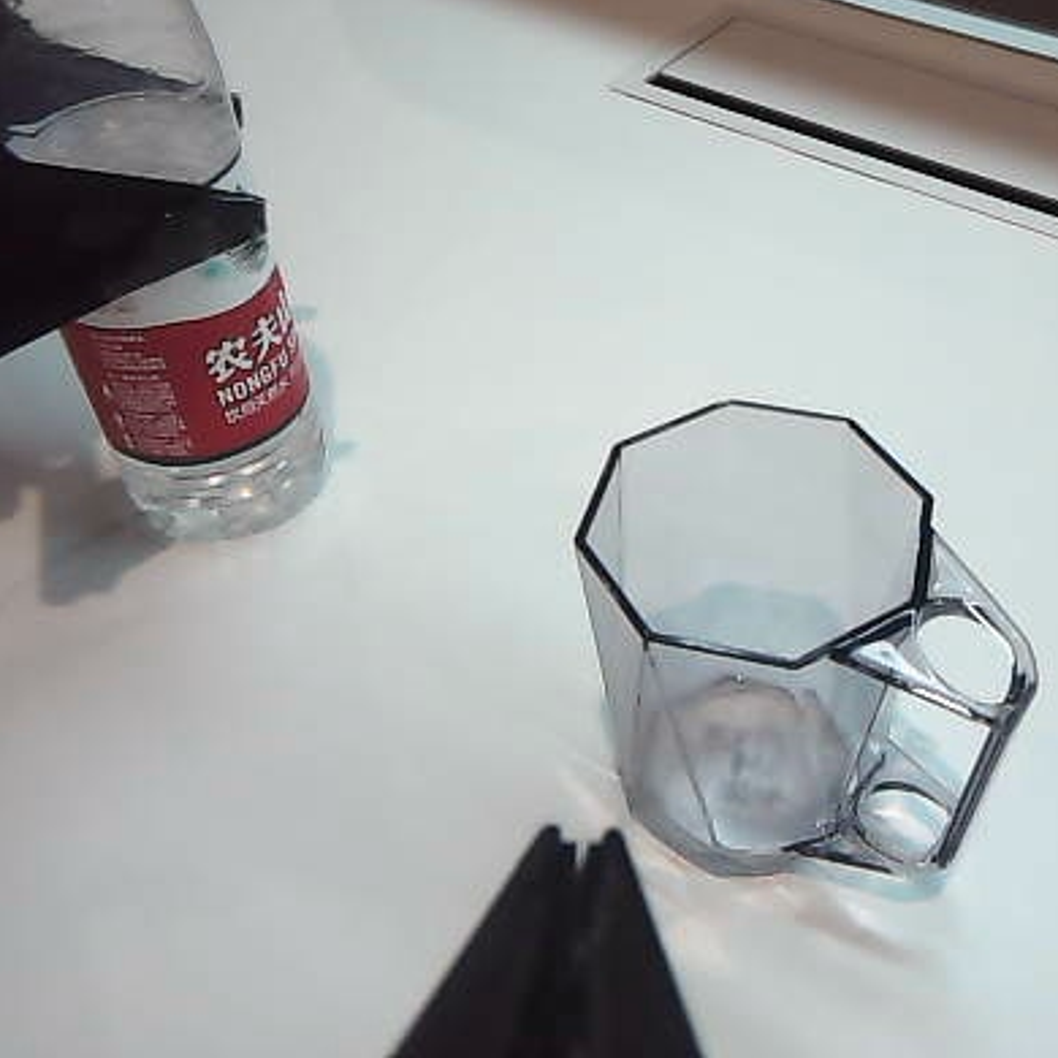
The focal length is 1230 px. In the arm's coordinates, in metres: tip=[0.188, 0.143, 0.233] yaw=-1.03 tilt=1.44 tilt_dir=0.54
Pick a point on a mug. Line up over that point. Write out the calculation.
Mug: at (755, 622)
Spot straight below the gripper: below the picture
Offset right in the picture ≈ 0.026 m
Offset up in the picture ≈ 0.173 m
Picture right, in the arm's axes = (cos(yaw), sin(yaw)) = (cos(-1.03), sin(-1.03)) = (0.515, -0.857)
Picture up, in the arm's axes = (-sin(yaw), cos(yaw)) = (0.857, 0.515)
Move = offset right × picture right + offset up × picture up = 0.026 × (0.515, -0.857) + 0.173 × (0.857, 0.515) = (0.162, 0.067) m
Target = tip + move = (0.188, 0.143) + (0.162, 0.067) = (0.350, 0.210) m
Distance to move = √(0.162² + 0.067²) = 0.175 m
Lined up already (within 0.02 m)? 0.175 ≥ 0.02, so no
